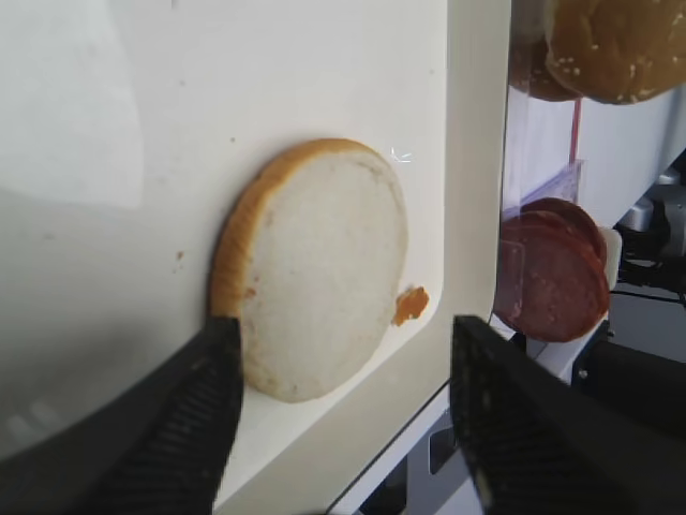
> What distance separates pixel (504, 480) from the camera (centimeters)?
8.8 centimeters
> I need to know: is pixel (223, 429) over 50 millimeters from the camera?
yes
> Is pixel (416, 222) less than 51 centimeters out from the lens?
yes
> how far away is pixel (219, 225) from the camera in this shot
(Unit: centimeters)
14.8 centimeters
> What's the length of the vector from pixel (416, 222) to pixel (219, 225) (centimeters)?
10.8 centimeters
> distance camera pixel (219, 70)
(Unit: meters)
0.138 meters
